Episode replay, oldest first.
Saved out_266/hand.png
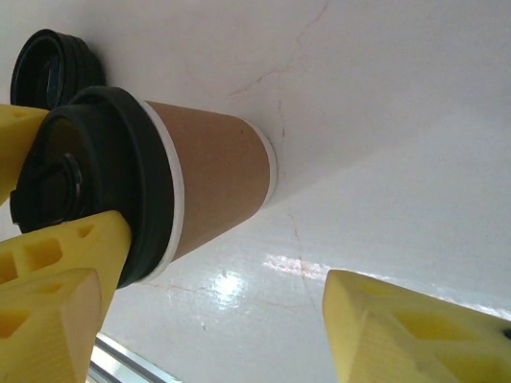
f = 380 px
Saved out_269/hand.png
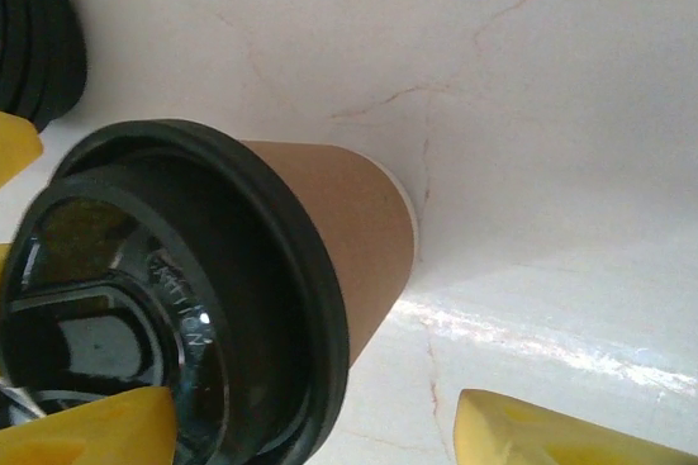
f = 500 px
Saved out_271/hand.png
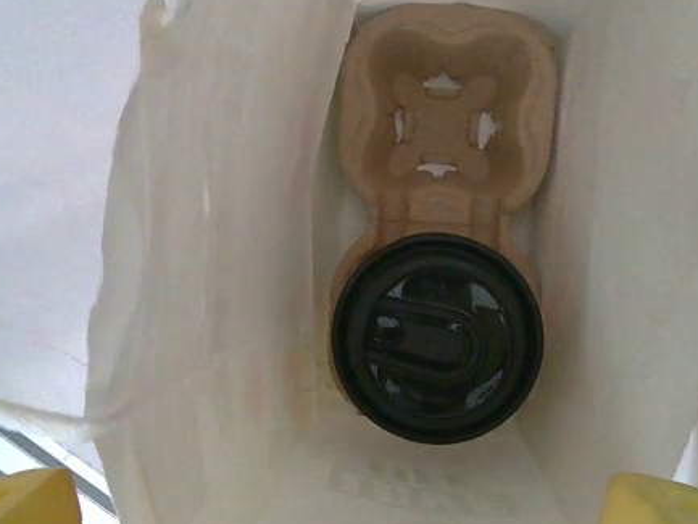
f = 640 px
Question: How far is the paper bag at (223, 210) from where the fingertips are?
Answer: 100 mm

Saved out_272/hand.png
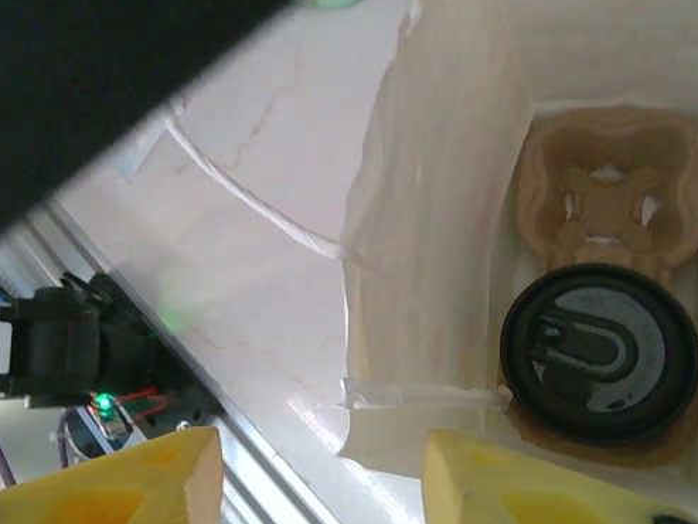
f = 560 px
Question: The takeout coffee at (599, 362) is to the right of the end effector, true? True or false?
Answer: True

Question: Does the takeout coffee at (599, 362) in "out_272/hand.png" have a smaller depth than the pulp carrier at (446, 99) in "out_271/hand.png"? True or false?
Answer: True

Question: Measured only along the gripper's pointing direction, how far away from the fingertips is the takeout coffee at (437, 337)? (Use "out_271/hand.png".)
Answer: 149 mm

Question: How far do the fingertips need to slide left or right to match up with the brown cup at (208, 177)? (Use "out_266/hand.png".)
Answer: 1 mm to the left

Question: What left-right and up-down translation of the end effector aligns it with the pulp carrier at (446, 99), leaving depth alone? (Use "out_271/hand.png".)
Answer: 60 mm to the right, then 1 mm up

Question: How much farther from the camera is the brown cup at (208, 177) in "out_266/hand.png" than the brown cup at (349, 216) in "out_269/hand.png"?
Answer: 36 mm

